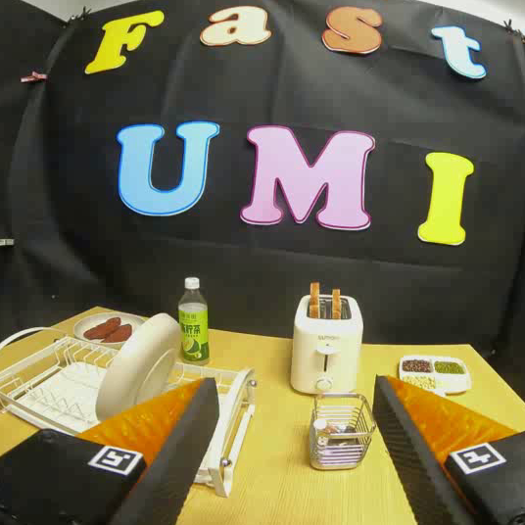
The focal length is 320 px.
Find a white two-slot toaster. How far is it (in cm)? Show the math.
Location: (326, 344)
Opposite edges: (292, 337), (361, 343)
Apparent span = sqrt((361 - 292)^2 + (343 - 337)^2) = 69 px
Physical span: about 11.8 cm
Depth = focal length * physical span / apparent span = 320 * 11.8 / 69 = 54.7 cm
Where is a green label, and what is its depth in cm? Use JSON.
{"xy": [194, 322], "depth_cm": 60.0}
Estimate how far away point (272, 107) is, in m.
0.840
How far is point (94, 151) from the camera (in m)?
0.815
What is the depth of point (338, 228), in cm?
86.6
